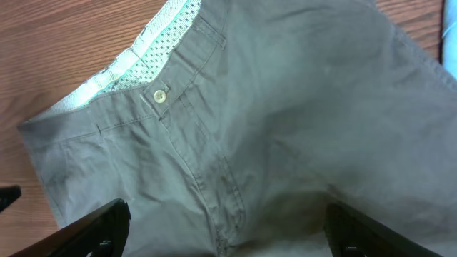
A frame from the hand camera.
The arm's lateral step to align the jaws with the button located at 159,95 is 0.080 meters to the left.
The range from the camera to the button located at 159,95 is 0.273 meters.
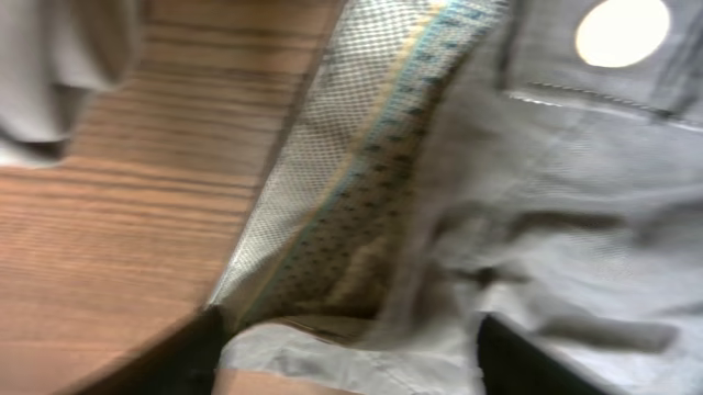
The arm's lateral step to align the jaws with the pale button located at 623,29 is 0.063 meters to the right.
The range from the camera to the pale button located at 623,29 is 0.081 meters.
